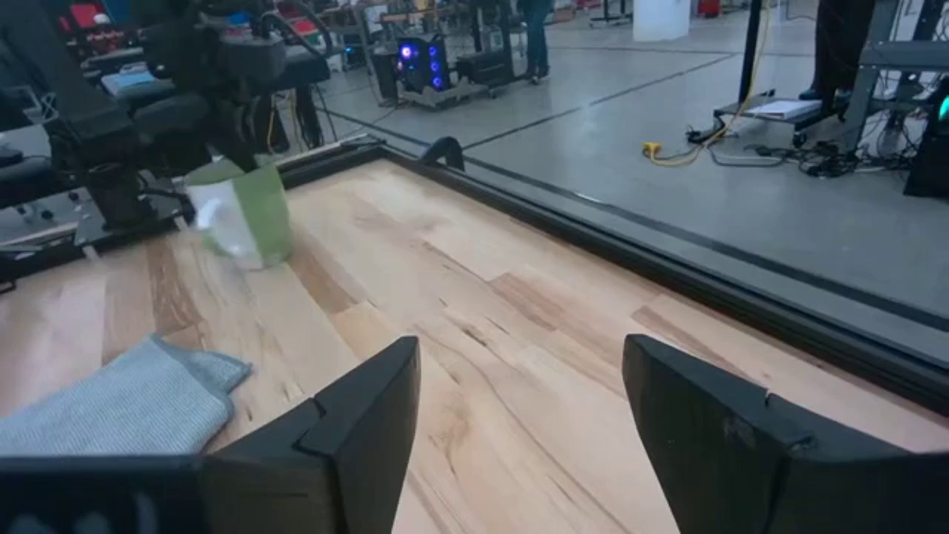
> To pick up the mug, how wide is it across (cm)? Round it. Just the number.
9
> i need the depth for the mug
I need it in cm. Round it. Just the number.
47
